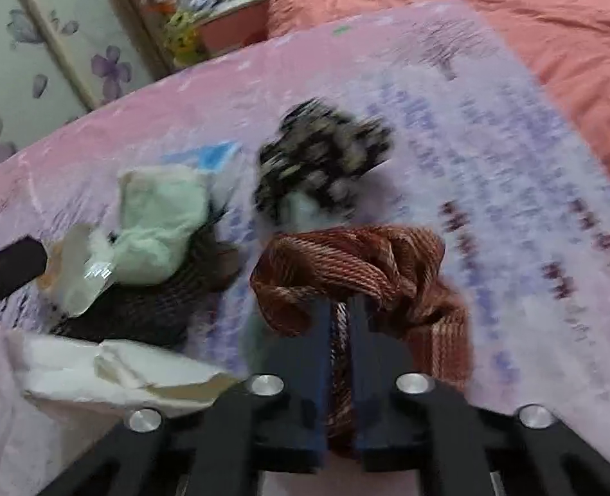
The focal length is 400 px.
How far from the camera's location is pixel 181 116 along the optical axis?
35.9cm

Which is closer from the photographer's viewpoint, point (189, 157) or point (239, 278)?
point (239, 278)

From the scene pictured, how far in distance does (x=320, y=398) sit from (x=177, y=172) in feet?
0.585

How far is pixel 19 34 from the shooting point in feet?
3.490

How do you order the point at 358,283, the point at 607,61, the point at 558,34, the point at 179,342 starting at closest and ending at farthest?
the point at 358,283, the point at 179,342, the point at 607,61, the point at 558,34

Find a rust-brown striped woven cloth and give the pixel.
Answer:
(373, 267)

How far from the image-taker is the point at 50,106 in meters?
1.255

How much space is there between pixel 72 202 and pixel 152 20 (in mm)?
2069

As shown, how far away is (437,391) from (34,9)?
5.899 feet

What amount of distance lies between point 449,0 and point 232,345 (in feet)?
1.344

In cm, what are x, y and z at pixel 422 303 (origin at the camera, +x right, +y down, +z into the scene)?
(3.5, 1.7, 11.5)

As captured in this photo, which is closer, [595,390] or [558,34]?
[595,390]

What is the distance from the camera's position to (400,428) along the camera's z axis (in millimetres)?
69

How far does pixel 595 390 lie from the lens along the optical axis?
114 millimetres

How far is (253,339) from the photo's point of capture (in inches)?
7.13

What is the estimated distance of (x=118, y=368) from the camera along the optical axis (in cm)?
14.6

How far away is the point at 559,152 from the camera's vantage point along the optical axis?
0.613ft

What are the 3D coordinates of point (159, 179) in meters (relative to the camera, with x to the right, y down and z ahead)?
(-0.086, -0.039, 0.220)
